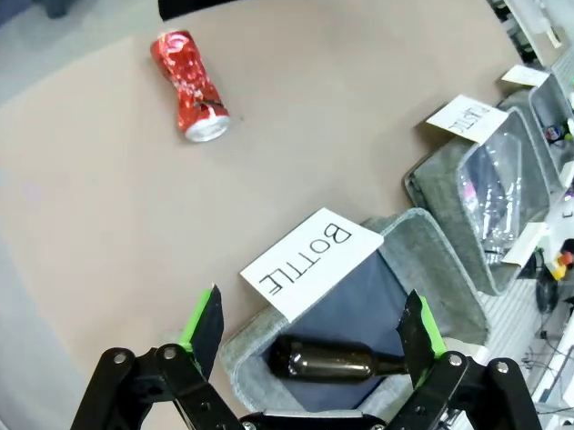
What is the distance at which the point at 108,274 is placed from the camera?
0.887 ft

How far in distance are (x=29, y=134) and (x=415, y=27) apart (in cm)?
57.7

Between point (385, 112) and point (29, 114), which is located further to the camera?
point (385, 112)

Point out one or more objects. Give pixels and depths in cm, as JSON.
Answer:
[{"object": "basket marked BOTTLE", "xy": [434, 271], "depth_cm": 36.5}, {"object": "brown bottle", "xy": [325, 360], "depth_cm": 30.2}]

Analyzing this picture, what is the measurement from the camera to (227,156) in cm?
31.9

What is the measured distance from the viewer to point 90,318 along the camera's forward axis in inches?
10.27

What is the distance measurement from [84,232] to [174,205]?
0.09 m

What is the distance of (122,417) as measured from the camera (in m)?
0.08

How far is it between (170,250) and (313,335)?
0.17 m

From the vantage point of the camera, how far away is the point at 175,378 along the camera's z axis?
0.274ft

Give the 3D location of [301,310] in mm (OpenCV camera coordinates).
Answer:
(12, 79, 264)

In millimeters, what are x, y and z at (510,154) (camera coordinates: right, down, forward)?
(353, -101, 432)

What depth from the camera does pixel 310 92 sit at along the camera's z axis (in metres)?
0.36

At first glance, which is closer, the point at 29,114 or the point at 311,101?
the point at 29,114

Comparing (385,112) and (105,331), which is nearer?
(105,331)

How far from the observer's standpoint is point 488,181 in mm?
410

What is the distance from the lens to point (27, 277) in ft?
0.79

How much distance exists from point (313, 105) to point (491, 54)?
0.49 metres
